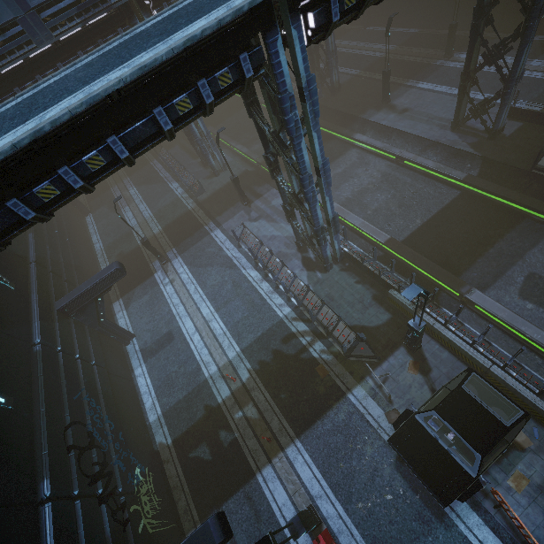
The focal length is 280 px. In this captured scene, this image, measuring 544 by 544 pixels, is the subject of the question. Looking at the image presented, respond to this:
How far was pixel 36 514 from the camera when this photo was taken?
760cm

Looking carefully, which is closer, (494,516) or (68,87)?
(68,87)

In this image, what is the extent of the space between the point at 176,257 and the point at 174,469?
1324 cm

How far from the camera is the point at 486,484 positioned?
9061 mm

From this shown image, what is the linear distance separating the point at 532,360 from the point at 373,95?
23.9 meters

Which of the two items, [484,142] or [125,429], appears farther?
[484,142]

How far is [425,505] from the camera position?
9.61m

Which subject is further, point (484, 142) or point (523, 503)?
point (484, 142)

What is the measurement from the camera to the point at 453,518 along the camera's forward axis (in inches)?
363

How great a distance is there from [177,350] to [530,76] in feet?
101

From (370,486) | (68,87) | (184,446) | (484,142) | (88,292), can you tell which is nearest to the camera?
(68,87)

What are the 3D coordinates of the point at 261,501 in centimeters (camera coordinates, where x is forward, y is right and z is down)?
(1111, -41, 910)

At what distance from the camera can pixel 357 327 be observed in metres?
13.9

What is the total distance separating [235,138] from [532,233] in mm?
26978

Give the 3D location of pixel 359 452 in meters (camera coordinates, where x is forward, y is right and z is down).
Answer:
(11.02, 3.46, 7.12)

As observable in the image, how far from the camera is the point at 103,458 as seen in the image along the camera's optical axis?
33.8 ft

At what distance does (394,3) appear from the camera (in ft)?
101

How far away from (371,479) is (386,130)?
23.1 m

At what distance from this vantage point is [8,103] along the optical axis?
28.1 feet

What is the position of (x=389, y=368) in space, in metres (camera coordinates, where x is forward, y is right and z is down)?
(12.40, 5.22, 4.27)

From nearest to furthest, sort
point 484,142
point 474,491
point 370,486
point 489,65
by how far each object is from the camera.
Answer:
point 474,491, point 370,486, point 489,65, point 484,142

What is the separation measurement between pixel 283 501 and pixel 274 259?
11.5m

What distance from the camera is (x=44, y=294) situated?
14.0m
